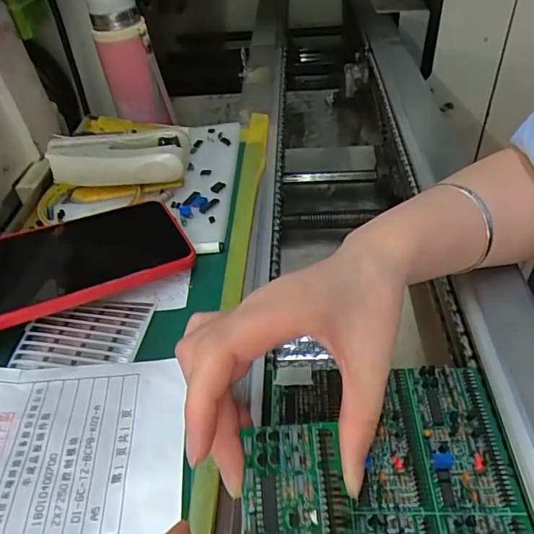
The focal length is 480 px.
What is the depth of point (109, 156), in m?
0.39
